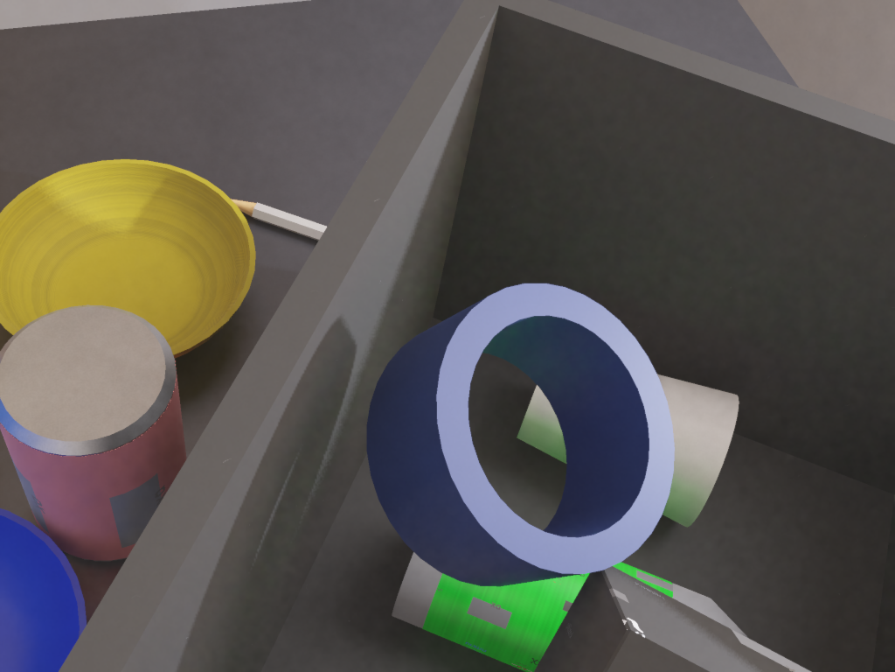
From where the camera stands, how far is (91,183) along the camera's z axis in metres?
0.613

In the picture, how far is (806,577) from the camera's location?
21.96 inches

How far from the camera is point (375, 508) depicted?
0.547 metres

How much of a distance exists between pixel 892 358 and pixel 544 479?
0.182 metres

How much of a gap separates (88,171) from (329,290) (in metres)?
0.316

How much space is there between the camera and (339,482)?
0.510m

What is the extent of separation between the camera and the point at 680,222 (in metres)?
0.500

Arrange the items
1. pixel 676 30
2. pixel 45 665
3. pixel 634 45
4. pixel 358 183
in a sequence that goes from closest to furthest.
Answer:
pixel 358 183 → pixel 634 45 → pixel 45 665 → pixel 676 30

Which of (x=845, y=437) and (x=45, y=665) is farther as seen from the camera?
(x=845, y=437)

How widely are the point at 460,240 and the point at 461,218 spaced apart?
0.016 meters

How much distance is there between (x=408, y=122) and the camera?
39.9 centimetres

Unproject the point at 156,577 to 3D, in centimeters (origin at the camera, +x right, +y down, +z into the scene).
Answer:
(-7.7, 6.4, 28.7)

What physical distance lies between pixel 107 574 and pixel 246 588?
15.3 cm

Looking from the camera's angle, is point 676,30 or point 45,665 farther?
point 676,30

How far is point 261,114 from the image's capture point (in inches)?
27.57

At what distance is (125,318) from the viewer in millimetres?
464

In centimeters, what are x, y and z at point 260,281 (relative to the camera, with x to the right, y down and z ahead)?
(-10.7, -3.1, 62.3)

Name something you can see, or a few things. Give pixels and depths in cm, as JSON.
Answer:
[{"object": "can", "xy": [92, 425], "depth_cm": 43.3}]
